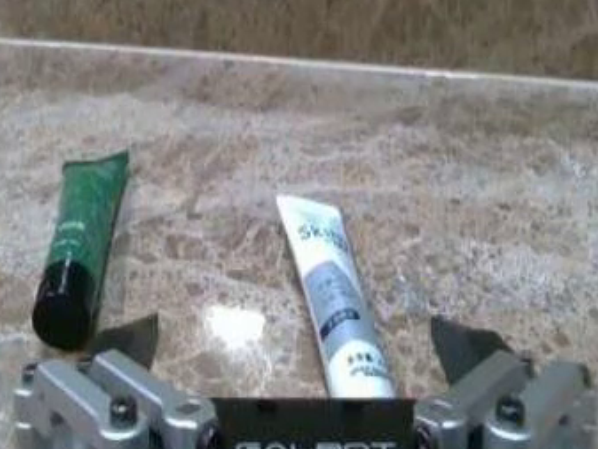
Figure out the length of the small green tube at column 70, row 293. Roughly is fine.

0.09 m.

